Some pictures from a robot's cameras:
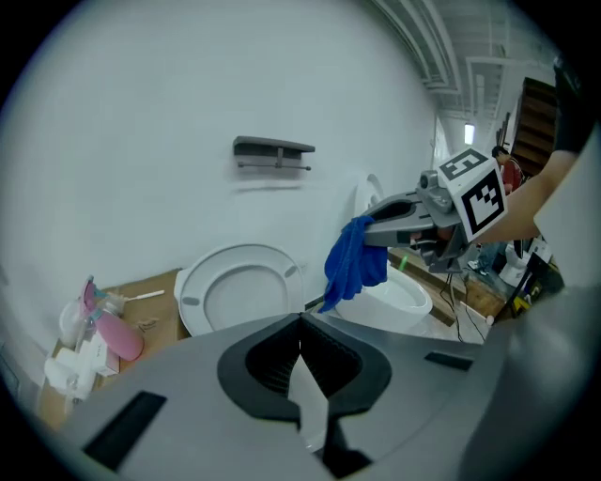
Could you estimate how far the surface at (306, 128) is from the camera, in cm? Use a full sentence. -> From the lens, the surface at (306, 128) is about 53.5 centimeters away.
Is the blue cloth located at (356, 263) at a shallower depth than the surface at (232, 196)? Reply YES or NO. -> YES
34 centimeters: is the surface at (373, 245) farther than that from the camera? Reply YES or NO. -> NO
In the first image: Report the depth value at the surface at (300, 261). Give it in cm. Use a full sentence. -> The distance from the camera to the surface at (300, 261) is 83.7 centimeters.
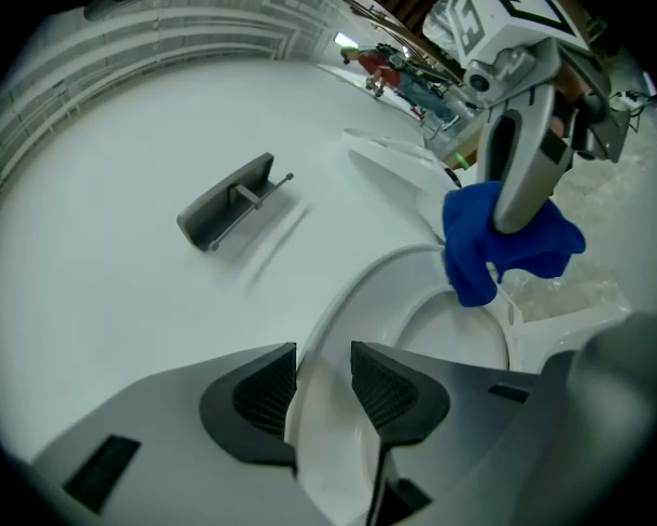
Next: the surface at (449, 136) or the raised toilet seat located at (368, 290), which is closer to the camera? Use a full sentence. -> For the surface at (449, 136) versus the raised toilet seat located at (368, 290), closer to the camera is the raised toilet seat located at (368, 290).
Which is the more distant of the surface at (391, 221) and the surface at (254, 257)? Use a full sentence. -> Comparing how far the surface at (391, 221) and the surface at (254, 257) are from the camera, the farther is the surface at (391, 221).
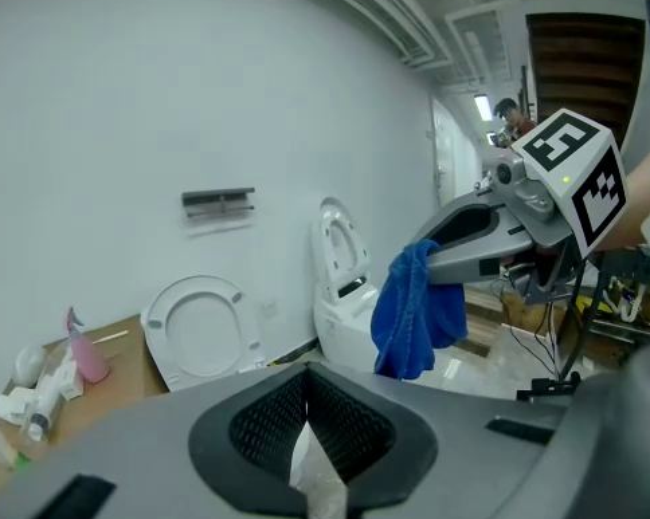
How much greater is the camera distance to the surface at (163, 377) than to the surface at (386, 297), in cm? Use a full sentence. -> The additional distance from the camera to the surface at (163, 377), beyond the surface at (386, 297), is 29.0 centimeters.
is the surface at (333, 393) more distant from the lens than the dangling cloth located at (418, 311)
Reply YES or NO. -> NO
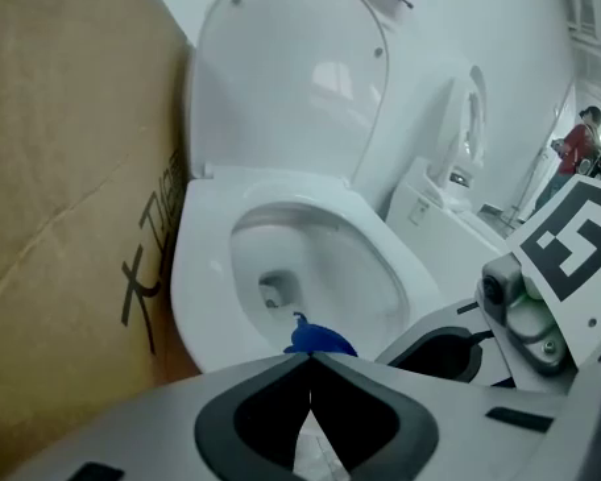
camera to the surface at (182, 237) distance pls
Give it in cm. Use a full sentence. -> The camera is separated from the surface at (182, 237) by 22.6 centimeters.
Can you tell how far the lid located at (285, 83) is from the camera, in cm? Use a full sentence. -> The z-distance from the camera to the lid located at (285, 83) is 31.0 centimeters.
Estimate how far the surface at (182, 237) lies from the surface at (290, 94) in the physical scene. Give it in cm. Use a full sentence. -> The surface at (182, 237) lies at a distance from the surface at (290, 94) of about 30.7 centimeters.
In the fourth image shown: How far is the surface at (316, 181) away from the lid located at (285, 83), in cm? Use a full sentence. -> Taking depth into account, the surface at (316, 181) and the lid located at (285, 83) are 20.0 centimeters apart.
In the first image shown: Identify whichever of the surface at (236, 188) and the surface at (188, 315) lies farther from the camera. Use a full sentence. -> Comparing how far the surface at (236, 188) and the surface at (188, 315) are from the camera, the farther is the surface at (236, 188).
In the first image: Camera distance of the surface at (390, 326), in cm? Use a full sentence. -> The estimated depth of the surface at (390, 326) from the camera is 72.3 centimeters.
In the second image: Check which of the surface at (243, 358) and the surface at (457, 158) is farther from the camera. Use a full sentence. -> Between the surface at (457, 158) and the surface at (243, 358), the one that lies farther from the camera is the surface at (457, 158).
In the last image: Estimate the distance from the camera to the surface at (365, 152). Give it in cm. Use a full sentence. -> The surface at (365, 152) has a depth from the camera of 42.7 centimeters.
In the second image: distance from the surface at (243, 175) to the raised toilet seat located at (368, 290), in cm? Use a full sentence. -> The segment joining the surface at (243, 175) and the raised toilet seat located at (368, 290) has a length of 36.9 centimeters.
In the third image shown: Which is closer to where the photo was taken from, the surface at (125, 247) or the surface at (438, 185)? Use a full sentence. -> Of the surface at (125, 247) and the surface at (438, 185), the camera is closer to the surface at (125, 247).
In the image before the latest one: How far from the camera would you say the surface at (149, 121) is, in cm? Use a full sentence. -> The surface at (149, 121) appears at a camera distance of 53.3 centimeters.
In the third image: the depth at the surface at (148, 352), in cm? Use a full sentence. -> The estimated depth of the surface at (148, 352) from the camera is 49.2 centimeters.
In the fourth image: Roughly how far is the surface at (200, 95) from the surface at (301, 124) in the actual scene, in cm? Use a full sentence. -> Taking depth into account, the surface at (200, 95) and the surface at (301, 124) are 18.6 centimeters apart.
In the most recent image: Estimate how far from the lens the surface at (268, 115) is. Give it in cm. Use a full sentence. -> The range from the camera to the surface at (268, 115) is 33.2 centimeters.
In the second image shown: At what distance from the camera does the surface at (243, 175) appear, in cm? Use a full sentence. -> The range from the camera to the surface at (243, 175) is 32.2 centimeters.
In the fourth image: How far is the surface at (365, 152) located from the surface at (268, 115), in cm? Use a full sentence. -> Measured point to point, the surface at (365, 152) and the surface at (268, 115) are 22.9 centimeters apart.
